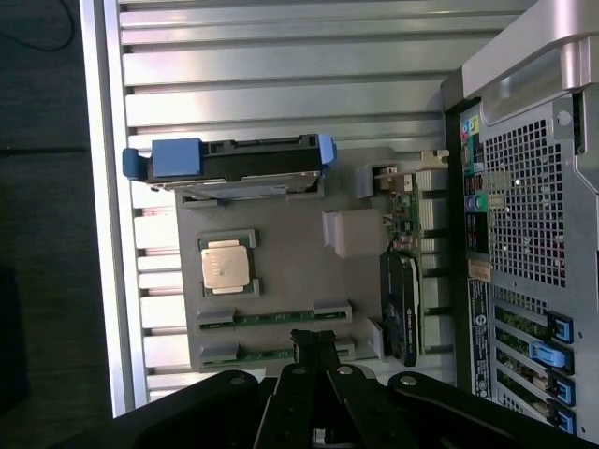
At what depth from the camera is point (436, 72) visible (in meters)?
0.371

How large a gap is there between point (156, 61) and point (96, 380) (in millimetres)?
1228

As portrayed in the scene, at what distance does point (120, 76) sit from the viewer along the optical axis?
359 mm

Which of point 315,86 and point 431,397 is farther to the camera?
point 315,86

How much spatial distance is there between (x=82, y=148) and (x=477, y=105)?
4.123 feet

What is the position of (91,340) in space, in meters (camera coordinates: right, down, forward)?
(-0.697, 0.374, 1.227)

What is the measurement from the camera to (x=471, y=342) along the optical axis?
0.361 metres

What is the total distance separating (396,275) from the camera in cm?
30.1

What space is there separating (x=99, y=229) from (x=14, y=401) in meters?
1.303

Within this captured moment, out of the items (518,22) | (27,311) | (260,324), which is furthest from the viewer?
(27,311)

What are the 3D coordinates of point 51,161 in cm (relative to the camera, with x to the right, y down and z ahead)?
(-82.0, -22.5, 121.2)

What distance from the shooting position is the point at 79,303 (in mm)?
1224

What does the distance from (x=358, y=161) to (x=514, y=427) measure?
0.303 meters

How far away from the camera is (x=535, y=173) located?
0.832 feet

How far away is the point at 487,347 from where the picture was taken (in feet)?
1.185

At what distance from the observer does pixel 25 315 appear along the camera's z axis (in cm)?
122.7

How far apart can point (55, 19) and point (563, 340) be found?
1579mm

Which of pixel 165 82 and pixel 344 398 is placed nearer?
pixel 344 398

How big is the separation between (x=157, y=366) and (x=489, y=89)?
1.296 ft

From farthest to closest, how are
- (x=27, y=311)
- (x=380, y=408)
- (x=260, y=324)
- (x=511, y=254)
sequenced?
(x=27, y=311) → (x=260, y=324) → (x=511, y=254) → (x=380, y=408)

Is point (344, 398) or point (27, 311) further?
point (27, 311)

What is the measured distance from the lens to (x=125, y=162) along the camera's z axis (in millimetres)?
196

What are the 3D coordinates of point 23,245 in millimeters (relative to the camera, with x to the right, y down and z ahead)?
(-920, 56, 1219)
